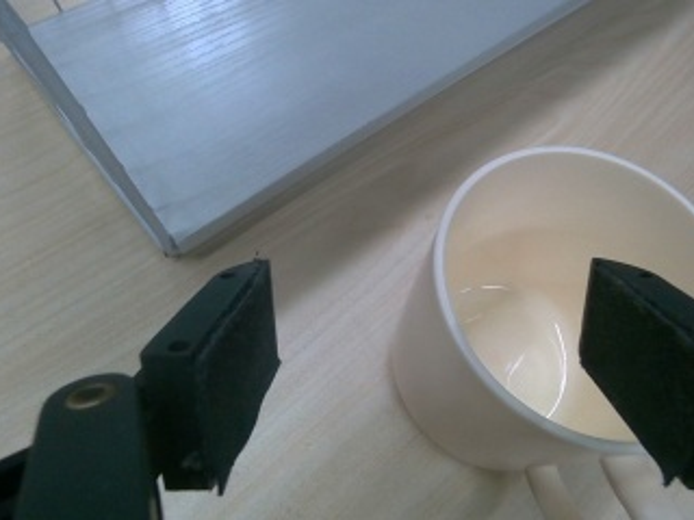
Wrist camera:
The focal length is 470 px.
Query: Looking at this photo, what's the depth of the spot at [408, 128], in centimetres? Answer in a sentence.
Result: Measured from the camera, the spot at [408, 128] is 24.9 cm away.
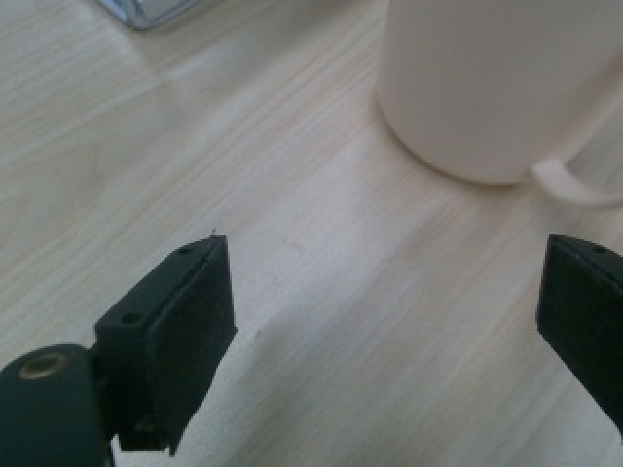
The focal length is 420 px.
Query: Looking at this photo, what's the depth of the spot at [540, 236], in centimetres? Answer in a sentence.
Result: Measured from the camera, the spot at [540, 236] is 14.7 cm away.
